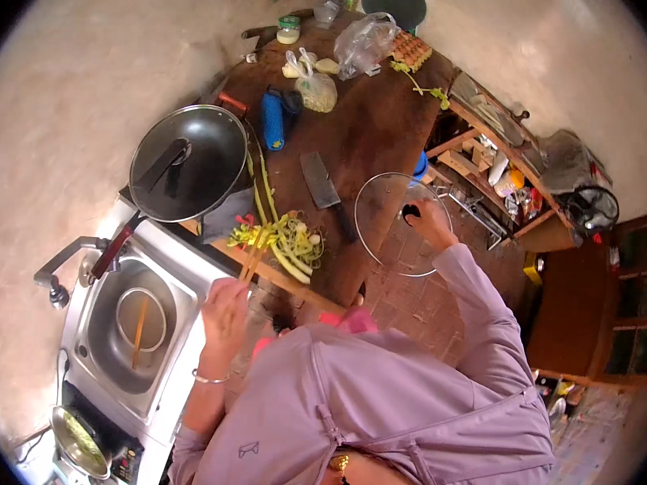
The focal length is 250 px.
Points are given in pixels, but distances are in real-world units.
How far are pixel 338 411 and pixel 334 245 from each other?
46.8 cm

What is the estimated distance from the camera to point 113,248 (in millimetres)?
439

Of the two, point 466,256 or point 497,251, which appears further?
point 497,251

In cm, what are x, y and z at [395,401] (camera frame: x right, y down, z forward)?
(7.4, 16.4, 21.1)

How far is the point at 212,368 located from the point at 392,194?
62.7 centimetres

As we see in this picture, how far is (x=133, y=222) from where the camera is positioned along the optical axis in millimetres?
469

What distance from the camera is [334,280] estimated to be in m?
0.634

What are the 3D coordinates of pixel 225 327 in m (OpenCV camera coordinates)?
(-0.121, 0.104, 0.277)

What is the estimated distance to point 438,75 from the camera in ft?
3.026

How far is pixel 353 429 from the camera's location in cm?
18.7

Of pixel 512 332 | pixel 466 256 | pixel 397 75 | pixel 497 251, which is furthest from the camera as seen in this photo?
pixel 497 251

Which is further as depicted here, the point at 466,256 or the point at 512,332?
the point at 466,256

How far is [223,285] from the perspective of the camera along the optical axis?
0.300 meters

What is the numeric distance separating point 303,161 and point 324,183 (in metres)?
0.090

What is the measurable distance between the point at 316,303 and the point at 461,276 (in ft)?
1.203

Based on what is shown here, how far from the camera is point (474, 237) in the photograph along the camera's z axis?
5.396ft

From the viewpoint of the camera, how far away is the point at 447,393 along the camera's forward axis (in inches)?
7.97

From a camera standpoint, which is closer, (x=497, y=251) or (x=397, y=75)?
(x=397, y=75)

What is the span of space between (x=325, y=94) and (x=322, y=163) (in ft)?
0.777

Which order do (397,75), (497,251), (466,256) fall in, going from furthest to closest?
1. (497,251)
2. (397,75)
3. (466,256)

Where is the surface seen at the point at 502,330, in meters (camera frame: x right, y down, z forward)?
(0.241, 0.118, 0.255)

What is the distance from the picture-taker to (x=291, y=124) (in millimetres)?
694

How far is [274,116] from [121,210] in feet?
1.712
